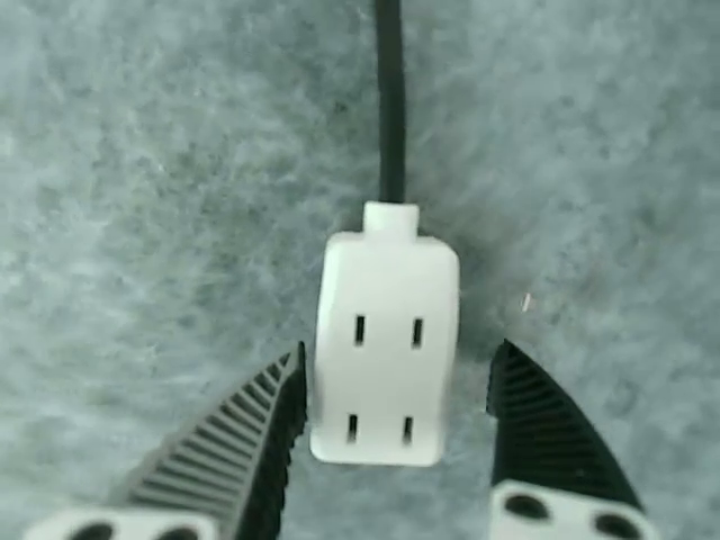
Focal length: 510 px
1. In three-dimensional space, how far apart are point (154, 367) and point (307, 261)?
Roughly 0.048 m.
2. Is it point (21, 156) or point (183, 506) that's farther from the camera?
Point (21, 156).
3. Where along the depth axis is point (35, 352), counting from the camera?
Roughly 0.129 m.
4. Does point (381, 45) fall at a range of less than 0.072 m from the camera?
No.
